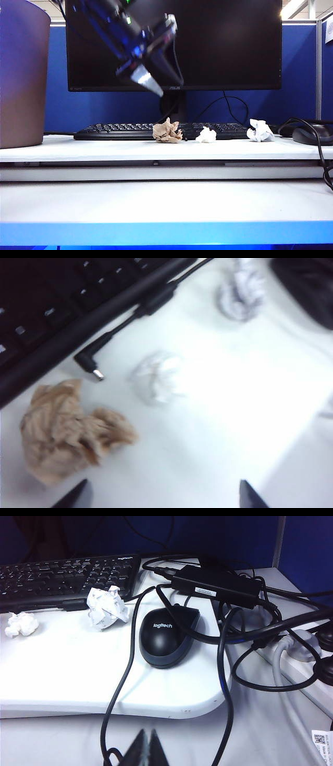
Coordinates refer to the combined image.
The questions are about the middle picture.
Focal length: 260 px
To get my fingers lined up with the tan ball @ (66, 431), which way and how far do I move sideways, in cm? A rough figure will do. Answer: Roughly 7 centimetres left for the tan ball @ (66, 431).
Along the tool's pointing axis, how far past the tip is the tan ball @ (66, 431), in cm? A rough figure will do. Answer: The tan ball @ (66, 431) is 6 centimetres ahead.
